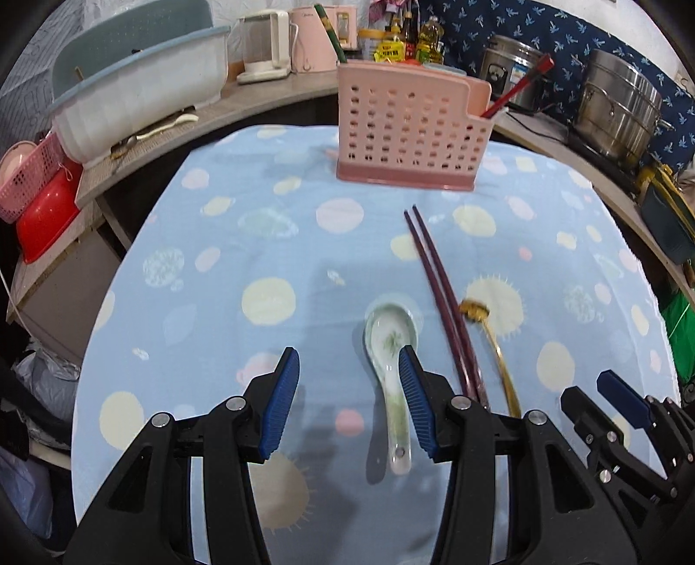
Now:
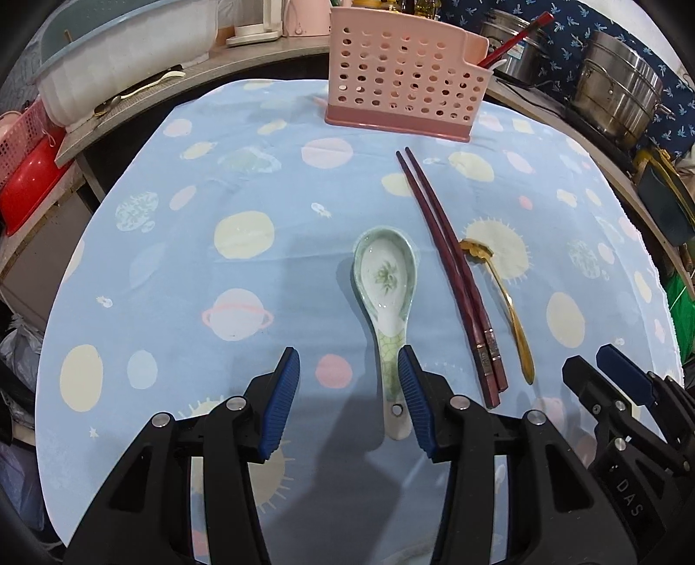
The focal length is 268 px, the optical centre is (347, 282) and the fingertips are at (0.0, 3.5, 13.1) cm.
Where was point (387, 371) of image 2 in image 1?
[392, 423]
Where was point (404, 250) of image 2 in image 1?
[407, 321]
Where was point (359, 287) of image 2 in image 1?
[369, 353]
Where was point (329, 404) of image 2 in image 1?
[345, 449]
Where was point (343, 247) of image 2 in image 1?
[356, 315]
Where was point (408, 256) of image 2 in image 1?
[411, 326]
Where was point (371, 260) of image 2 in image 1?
[379, 330]
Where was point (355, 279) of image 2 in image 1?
[366, 346]
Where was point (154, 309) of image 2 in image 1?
[190, 366]
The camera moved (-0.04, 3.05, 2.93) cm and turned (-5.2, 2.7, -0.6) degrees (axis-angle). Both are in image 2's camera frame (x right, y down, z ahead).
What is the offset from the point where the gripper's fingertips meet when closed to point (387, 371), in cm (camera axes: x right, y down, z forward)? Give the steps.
Same point in image 1: (392, 423)
Lens distortion: too large to triangulate
Estimated depth ≈ 13.6 cm
Right of the camera ≈ 2.1 cm
Down from the camera ≈ 4.7 cm
From the fingertips = (right, down, depth) - fingertips = (2.1, 4.7, 13.6) - (0.0, 3.5, 13.1) = (2.1, 1.2, 0.5) cm
If I closed now, would that point be between the fingertips? maybe
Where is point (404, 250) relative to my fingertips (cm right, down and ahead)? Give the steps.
Same point in image 1: (407, 321)
Lens distortion: small
With the camera's turn undone = (407, 321) rotated by (5.2, -2.7, 0.6) degrees = (393, 297)
Parallax in y = 297 - 250 = 47 px
Pixels from centre = 297 - 282 = 15 px
Depth = (focal length * move down - pixels from centre * move ahead) / parallax = (268 * 3.05 - 15 * 2.93) / 47 = (817.4 - 43.95) / 47 = 773.45 / 47 = 16.5 cm
Right of the camera = (x - centre x) * depth / focal length = (404 - 347) * 16.5 / 268 = 3.5 cm
Down from the camera = (y - centre y) * depth / focal length = (250 - 282) * 16.5 / 268 = -2.0 cm
From the fingertips = (right, down, depth) - fingertips = (3.5, -2.0, 16.5) - (0.0, 3.5, 13.1) = (3.5, -5.5, 3.4) cm
If I closed now, would that point be between the fingertips? no
